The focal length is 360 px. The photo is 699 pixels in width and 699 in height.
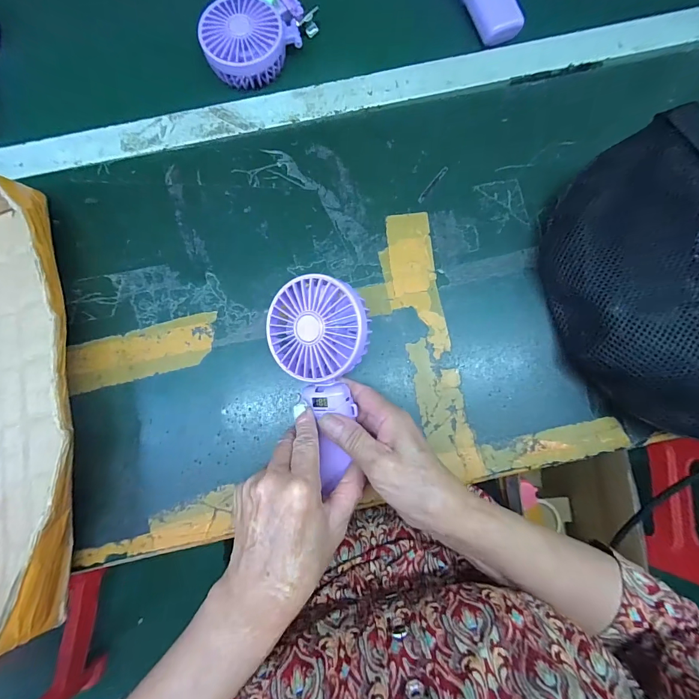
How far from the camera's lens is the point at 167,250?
1.207ft

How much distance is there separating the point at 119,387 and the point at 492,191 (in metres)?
0.430

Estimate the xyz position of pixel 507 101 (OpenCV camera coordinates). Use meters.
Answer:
(0.177, -0.279, 0.396)

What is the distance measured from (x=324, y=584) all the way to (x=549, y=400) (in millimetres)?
260

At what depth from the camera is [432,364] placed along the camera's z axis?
0.357 meters

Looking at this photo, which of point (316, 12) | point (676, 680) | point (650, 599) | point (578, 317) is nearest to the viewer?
point (676, 680)

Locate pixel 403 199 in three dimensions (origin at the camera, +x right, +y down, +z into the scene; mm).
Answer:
(57, -160, 378)

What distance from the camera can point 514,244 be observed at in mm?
375

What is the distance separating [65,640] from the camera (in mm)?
883

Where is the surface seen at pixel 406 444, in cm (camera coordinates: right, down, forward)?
(4.0, 6.6, 26.6)

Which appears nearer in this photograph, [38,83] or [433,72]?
[433,72]

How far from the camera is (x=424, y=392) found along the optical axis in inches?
13.89

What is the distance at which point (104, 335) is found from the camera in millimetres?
356

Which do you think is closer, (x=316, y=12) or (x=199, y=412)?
(x=199, y=412)

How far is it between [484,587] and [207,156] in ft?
1.521

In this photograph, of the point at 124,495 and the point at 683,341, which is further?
the point at 124,495

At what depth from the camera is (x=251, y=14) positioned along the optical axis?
0.358 meters

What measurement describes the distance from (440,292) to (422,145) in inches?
6.59

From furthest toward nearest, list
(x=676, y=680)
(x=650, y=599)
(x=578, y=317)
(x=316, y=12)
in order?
(x=316, y=12)
(x=578, y=317)
(x=650, y=599)
(x=676, y=680)

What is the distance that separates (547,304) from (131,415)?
1.373 feet

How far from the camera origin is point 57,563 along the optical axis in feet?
0.966

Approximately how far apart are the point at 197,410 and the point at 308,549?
177 mm

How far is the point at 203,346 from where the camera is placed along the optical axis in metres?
0.356
